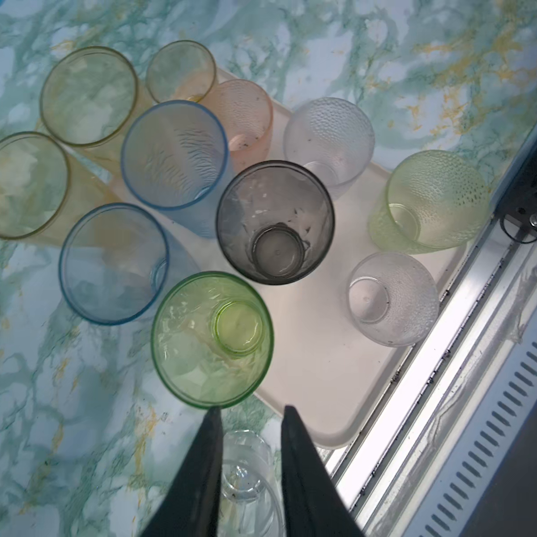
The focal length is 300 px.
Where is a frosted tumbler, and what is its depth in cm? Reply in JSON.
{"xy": [166, 129], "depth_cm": 24.6}
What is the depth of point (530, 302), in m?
0.309
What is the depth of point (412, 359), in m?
0.313
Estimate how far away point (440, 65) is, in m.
0.364
